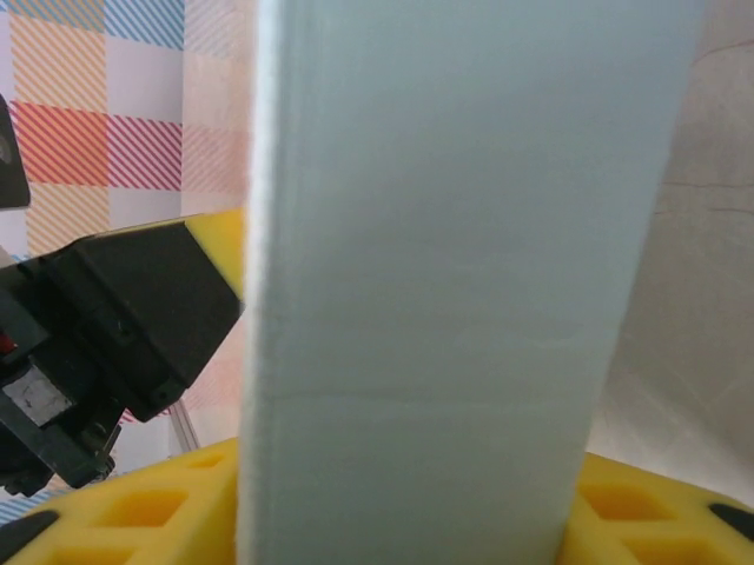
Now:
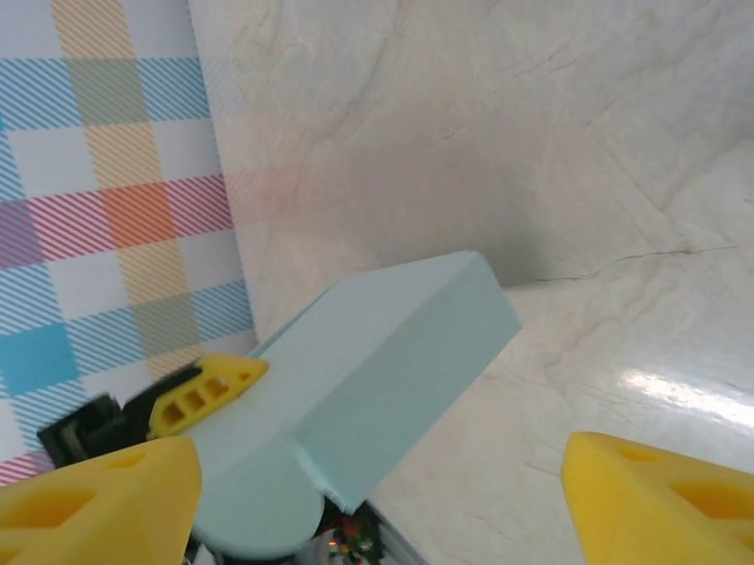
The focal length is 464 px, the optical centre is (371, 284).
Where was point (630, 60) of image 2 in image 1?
out of view
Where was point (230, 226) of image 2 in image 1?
[178, 188]
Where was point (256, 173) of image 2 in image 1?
[218, 144]
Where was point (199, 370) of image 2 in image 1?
moved
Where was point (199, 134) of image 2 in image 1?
[166, 68]
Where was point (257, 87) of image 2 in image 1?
[244, 37]
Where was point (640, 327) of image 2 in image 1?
out of view
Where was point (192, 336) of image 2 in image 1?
hidden
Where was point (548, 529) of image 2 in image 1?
out of view
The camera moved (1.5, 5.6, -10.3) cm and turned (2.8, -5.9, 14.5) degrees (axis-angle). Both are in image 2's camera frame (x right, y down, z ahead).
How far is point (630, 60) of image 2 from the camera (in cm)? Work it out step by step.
Same point in image 1: out of view, so can't triangulate
Estimated depth ≈ 15.4 cm
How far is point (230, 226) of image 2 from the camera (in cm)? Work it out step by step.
Same point in image 1: (178, 188)
Lens distortion: small
Without the rotation = (178, 188) rotated by (-2.8, 5.9, -14.5) degrees = (218, 257)
Shift in y = 257 - 226 = 31 px
Pixels from centre = 257 - 284 = -27 px
Depth = (focal length × move down - pixels from centre × move ahead) / shift = (464 × 5.6 - (-27) × (-10.3)) / 31 = (2598.4 - 278.1) / 31 = 2320.3 / 31 = 74.8 cm
